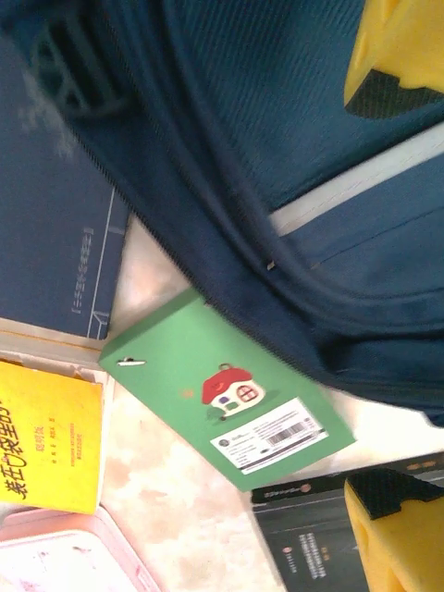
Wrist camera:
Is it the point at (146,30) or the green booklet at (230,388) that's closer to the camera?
point at (146,30)
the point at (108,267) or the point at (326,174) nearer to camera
point at (326,174)
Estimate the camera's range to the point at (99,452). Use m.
0.235
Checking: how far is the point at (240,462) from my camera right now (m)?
0.243
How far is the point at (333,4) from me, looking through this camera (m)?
0.106
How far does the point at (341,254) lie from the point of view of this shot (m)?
0.142
